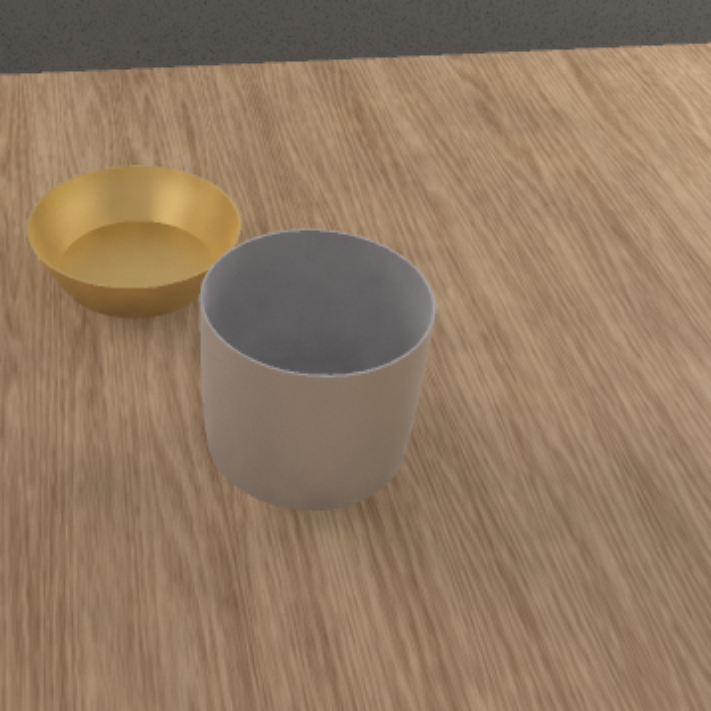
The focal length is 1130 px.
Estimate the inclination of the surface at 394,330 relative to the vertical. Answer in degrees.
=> 2
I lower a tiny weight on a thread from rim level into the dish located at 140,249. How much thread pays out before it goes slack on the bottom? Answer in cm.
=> 3
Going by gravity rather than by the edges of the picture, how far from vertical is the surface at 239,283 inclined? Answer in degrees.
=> 1
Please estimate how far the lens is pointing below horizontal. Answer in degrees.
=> 41
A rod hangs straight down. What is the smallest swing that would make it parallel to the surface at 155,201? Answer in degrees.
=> 27
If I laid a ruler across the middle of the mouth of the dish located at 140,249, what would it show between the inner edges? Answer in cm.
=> 10
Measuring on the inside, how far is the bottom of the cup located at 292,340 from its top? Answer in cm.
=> 7
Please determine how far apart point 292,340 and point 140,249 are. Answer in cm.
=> 12
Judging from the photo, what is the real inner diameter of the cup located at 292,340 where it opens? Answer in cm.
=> 9
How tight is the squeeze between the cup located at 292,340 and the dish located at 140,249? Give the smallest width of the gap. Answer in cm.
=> 4
